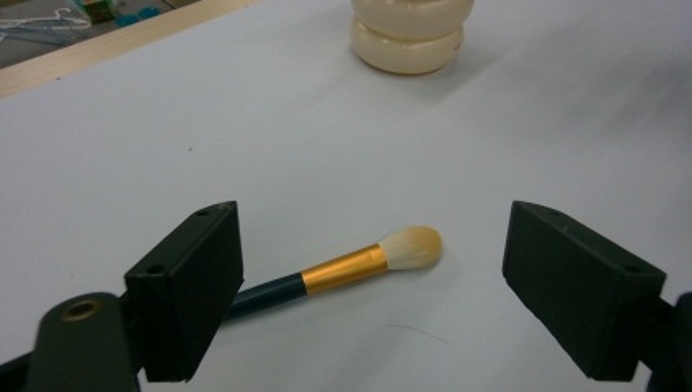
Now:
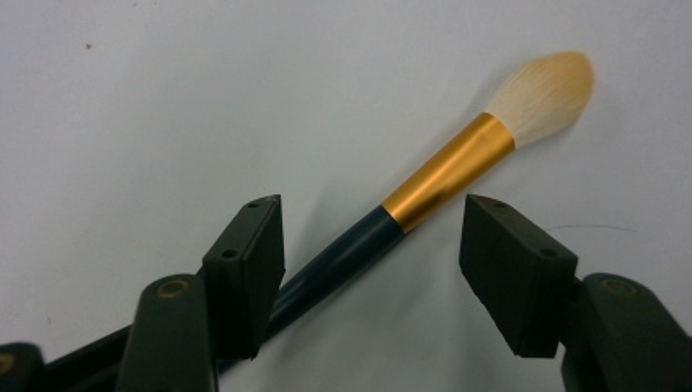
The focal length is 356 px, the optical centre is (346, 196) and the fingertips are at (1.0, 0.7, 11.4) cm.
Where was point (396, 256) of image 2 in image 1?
[297, 309]
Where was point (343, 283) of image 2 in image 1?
[252, 312]
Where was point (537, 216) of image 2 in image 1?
[393, 315]
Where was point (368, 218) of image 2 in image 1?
[287, 276]
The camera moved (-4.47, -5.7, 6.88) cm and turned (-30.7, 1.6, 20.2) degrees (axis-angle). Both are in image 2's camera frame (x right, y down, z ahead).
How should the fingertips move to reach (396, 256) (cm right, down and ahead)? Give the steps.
Same point in image 1: (297, 309)
Lens distortion: small
Without the rotation = (297, 309) rotated by (30.7, -1.6, -20.2) degrees = (296, 129)
Parallax in y = 129 - 256 = -127 px
Pixels from centre = 129 - 196 = -67 px
Depth = (focal length * move down - pixels from centre * move ahead) / parallax = (356 * (-5.7) - (-67) * 6.88) / (-127) = (-2029.2 - (-460.96)) / (-127) = -1568.24 / (-127) = 12.3 cm
Right of the camera = (x - centre x) * depth / focal length = (396 - 346) * 12.3 / 356 = 1.7 cm
Down from the camera = (y - centre y) * depth / focal length = (256 - 196) * 12.3 / 356 = 2.1 cm
Offset = (right, down, depth) - fingertips = (1.7, 2.1, 12.3) - (1.0, 0.7, 11.4) = (0.7, 1.4, 0.9) cm
Between the fingers? maybe
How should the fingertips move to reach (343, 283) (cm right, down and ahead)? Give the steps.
Same point in image 1: (252, 312)
Lens distortion: small
Without the rotation = (252, 312) rotated by (30.7, -1.6, -20.2) degrees = (257, 146)
Parallax in y = 146 - 283 = -137 px
Pixels from centre = 146 - 196 = -50 px
Depth = (focal length * move down - pixels from centre * move ahead) / parallax = (356 * (-5.7) - (-50) * 6.88) / (-137) = (-2029.2 - (-344)) / (-137) = -1685.2 / (-137) = 12.3 cm
Right of the camera = (x - centre x) * depth / focal length = (343 - 346) * 12.3 / 356 = -0.1 cm
Down from the camera = (y - centre y) * depth / focal length = (283 - 196) * 12.3 / 356 = 3.0 cm
Offset = (right, down, depth) - fingertips = (-0.1, 3.0, 12.3) - (1.0, 0.7, 11.4) = (-1.1, 2.3, 0.9) cm
Between the fingers? no
